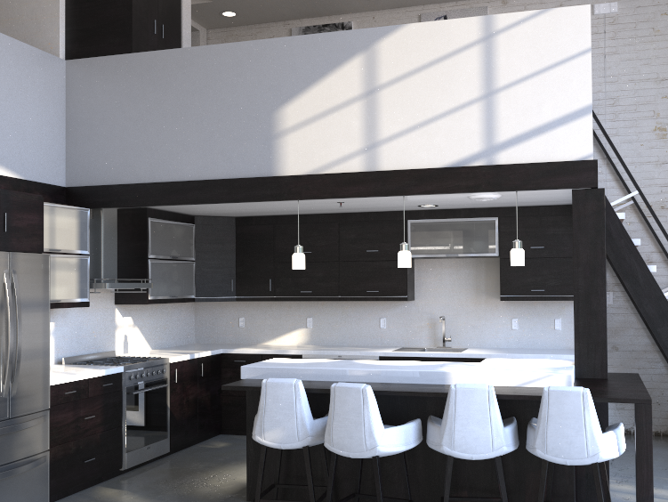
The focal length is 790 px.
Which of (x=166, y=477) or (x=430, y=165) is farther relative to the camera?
(x=166, y=477)

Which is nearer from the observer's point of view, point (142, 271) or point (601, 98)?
point (142, 271)

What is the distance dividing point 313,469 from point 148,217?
125 inches

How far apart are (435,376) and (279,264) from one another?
3453 millimetres

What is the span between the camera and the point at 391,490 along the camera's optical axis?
527cm

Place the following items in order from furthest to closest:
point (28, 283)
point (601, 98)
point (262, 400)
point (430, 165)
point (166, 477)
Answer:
point (601, 98)
point (166, 477)
point (430, 165)
point (28, 283)
point (262, 400)

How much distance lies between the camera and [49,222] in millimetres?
6117

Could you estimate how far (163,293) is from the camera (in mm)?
7688

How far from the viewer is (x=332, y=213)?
27.0 feet

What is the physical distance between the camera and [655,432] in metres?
7.80

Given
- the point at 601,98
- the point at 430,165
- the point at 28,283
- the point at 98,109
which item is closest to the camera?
the point at 28,283

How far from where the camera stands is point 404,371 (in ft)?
17.3

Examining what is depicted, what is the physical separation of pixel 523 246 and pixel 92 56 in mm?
4288

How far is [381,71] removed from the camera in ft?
19.7

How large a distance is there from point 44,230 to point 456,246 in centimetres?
382

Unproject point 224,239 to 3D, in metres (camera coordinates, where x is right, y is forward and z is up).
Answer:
(-1.17, 8.47, 0.12)

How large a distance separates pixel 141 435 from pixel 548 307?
13.3ft

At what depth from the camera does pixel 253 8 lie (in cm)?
882

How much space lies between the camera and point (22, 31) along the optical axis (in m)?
7.03

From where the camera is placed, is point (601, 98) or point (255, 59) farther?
point (601, 98)

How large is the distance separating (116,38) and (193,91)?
92 cm

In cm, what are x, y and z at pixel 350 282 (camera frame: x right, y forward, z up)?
(17, 811, -33)

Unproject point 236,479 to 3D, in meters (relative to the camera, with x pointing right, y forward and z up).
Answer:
(-0.78, 6.25, -1.81)
